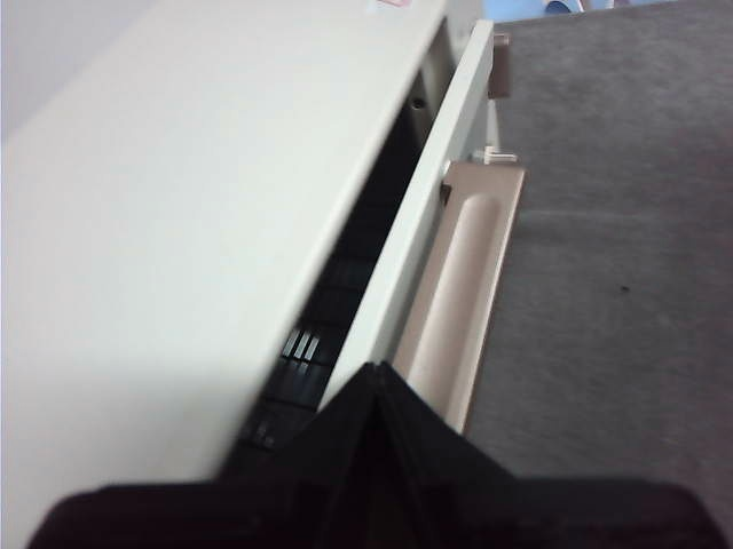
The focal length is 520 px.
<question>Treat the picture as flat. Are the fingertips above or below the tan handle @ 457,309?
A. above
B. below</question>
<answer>B. below</answer>
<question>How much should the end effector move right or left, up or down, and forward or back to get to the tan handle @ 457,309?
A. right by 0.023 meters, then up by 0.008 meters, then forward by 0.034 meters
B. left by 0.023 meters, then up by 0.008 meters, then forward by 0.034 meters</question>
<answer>A. right by 0.023 meters, then up by 0.008 meters, then forward by 0.034 meters</answer>
